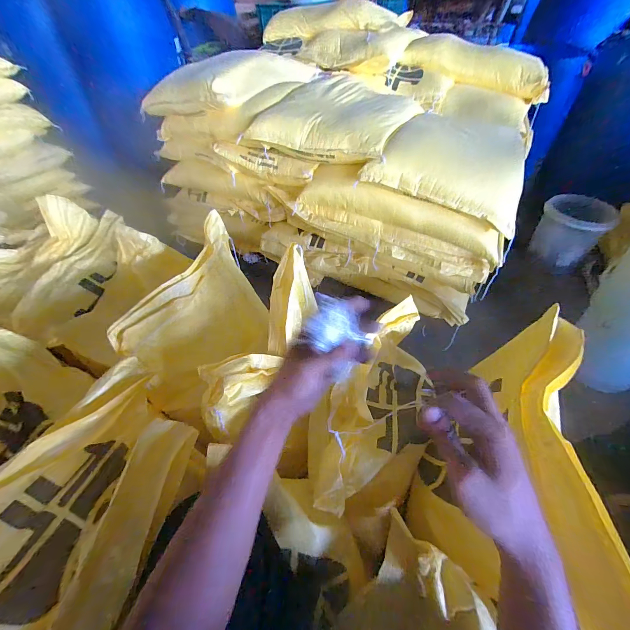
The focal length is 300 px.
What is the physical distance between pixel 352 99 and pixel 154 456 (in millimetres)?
1103

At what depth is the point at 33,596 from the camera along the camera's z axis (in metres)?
0.379

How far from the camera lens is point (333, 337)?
338mm

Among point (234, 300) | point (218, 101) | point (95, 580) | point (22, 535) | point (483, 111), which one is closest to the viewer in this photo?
point (95, 580)

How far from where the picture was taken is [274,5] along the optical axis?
5.542ft

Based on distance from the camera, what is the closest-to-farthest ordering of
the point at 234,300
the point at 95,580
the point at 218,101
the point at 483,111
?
1. the point at 95,580
2. the point at 234,300
3. the point at 218,101
4. the point at 483,111

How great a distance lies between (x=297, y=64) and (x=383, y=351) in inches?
48.27

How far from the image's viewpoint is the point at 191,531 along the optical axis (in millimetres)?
289

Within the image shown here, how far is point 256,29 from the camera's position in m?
1.695

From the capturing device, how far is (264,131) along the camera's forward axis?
0.887m

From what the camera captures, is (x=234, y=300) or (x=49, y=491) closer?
(x=49, y=491)

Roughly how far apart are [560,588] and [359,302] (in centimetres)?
27.8

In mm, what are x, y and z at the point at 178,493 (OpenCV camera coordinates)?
(-174, 228, 389)

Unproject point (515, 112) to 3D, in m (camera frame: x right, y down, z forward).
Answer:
(0.742, -0.750, 1.125)

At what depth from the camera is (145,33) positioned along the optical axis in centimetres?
145.7

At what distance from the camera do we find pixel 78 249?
0.827 m

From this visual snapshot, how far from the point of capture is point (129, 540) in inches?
13.87

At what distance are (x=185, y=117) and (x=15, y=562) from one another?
1.258 m

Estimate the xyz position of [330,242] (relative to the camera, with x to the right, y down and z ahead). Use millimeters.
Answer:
(56, -253, 1066)

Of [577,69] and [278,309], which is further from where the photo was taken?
[577,69]

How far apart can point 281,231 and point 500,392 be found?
0.873 metres

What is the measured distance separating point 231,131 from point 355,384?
2.965ft

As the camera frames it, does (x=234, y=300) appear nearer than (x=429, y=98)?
Yes
